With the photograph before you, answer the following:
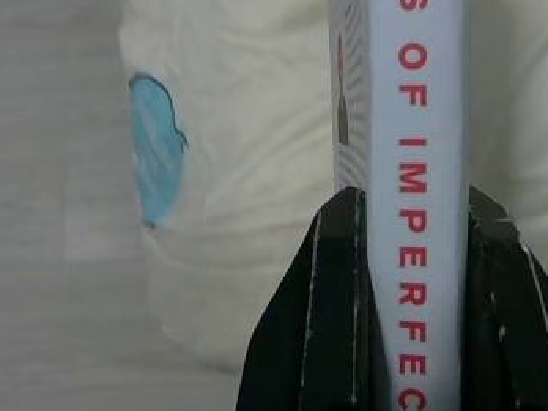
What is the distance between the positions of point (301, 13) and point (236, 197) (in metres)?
0.086

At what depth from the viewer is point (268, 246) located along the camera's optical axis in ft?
0.920

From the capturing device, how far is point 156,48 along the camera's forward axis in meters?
0.339

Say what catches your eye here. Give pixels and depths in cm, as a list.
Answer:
- book (413, 0): 7.1 cm

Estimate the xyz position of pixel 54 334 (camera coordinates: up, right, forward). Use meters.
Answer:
(-0.142, -0.243, 0.784)

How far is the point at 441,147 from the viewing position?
0.235 feet

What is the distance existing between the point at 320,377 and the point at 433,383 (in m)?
0.016

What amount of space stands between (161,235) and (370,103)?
269mm

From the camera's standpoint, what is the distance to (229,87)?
300 mm

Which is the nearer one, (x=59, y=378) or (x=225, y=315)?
(x=225, y=315)

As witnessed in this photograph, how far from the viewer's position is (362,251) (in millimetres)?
80

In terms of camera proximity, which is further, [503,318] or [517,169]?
[517,169]

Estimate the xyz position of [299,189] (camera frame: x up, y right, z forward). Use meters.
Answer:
(0.007, 0.011, 0.274)

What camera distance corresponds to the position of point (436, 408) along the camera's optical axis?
75 millimetres

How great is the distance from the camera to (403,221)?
2.89 inches

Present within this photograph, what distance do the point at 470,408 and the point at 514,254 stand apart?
0.018m

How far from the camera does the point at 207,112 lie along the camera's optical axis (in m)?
0.308
